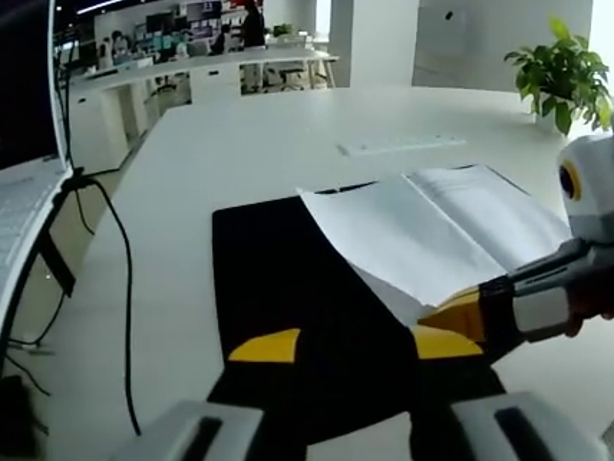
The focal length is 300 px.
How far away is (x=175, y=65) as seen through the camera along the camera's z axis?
2.356 metres

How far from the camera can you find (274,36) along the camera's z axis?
4427mm

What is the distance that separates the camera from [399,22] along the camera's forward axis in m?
2.398

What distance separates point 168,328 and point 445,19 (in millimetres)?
3765

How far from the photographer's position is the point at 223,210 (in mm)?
420

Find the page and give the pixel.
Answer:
(419, 229)

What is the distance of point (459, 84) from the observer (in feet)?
9.079

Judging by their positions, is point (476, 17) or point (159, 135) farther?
point (476, 17)

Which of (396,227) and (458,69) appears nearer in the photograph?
(396,227)

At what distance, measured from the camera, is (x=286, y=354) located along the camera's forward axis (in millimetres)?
91

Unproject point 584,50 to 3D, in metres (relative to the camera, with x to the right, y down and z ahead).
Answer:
(0.823, -0.522, 0.491)

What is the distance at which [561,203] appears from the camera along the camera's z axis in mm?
388

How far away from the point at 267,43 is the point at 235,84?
2620 mm

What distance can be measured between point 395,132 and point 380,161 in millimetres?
171

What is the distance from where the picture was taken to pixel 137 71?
8.025ft

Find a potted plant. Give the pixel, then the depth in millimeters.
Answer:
(565,78), 539 millimeters

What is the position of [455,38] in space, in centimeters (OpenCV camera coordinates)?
(158.5, -210.2, 253.4)

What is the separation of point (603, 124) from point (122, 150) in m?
3.255

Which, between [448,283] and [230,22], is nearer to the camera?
[448,283]
